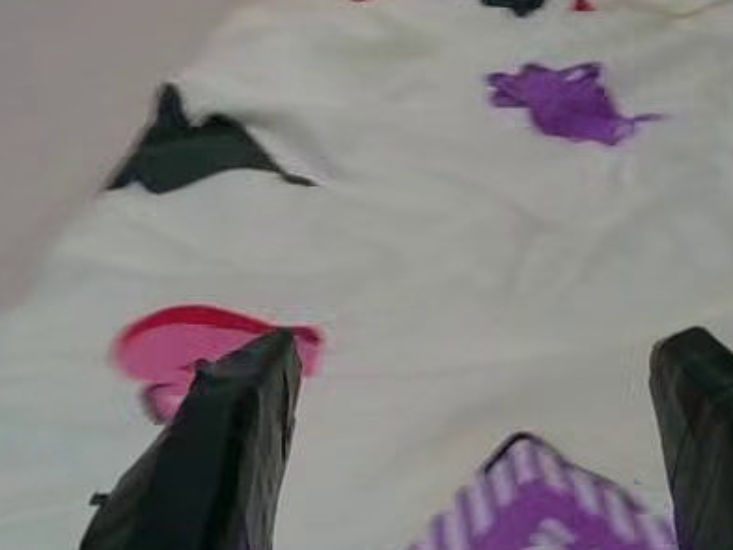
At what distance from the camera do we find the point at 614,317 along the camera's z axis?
294 millimetres

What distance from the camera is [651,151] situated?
41.7 cm

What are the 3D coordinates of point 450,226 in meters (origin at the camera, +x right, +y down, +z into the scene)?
(0.038, -0.022, 0.344)

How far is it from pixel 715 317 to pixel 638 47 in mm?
307

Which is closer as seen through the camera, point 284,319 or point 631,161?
point 284,319

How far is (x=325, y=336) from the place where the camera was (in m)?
0.281

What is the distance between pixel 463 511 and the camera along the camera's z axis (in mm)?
207

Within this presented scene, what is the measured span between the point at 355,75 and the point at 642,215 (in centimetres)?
19.9

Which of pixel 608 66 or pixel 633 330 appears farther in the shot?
pixel 608 66

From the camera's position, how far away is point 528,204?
367 mm

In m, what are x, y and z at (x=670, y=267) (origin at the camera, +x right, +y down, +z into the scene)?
(0.134, -0.003, 0.329)

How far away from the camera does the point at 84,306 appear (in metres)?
0.293

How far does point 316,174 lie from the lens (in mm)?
379

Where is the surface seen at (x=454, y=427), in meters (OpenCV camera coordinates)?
(0.028, 0.049, 0.242)

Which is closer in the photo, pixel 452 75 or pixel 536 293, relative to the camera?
pixel 536 293

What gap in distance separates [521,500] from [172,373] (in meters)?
0.122

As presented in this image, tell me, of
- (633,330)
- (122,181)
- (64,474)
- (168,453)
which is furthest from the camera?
(122,181)

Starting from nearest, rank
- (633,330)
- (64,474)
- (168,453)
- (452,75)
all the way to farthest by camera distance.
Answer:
(168,453), (64,474), (633,330), (452,75)

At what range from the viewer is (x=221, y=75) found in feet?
1.509

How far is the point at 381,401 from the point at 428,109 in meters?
0.233

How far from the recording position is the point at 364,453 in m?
0.232

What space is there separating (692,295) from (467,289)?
0.319 ft

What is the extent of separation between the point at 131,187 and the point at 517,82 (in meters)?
0.248
